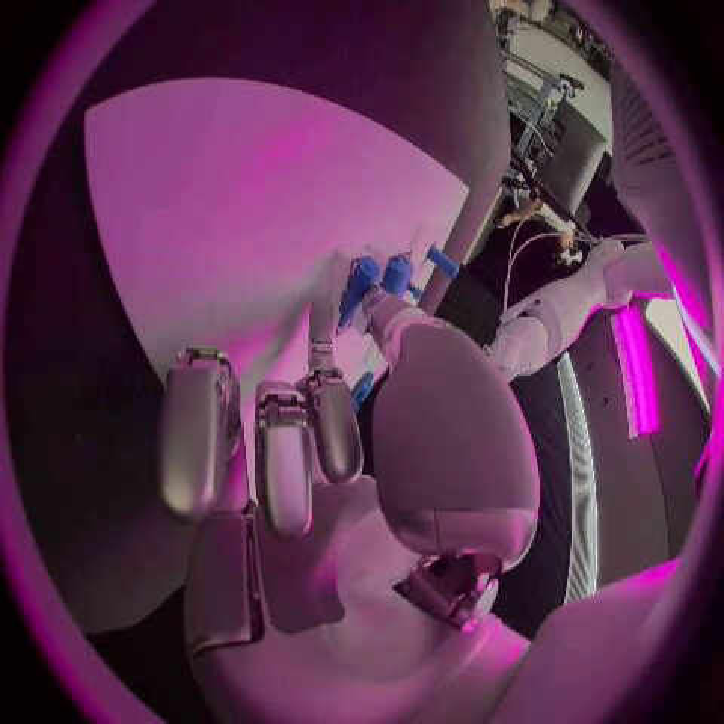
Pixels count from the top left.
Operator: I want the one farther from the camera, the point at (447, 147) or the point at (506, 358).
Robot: the point at (506, 358)
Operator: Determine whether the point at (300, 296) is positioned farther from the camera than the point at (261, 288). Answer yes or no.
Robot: yes
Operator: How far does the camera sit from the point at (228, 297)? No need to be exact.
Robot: 8 cm
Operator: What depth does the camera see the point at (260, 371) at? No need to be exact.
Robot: 13 cm
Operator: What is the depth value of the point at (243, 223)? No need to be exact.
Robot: 7 cm
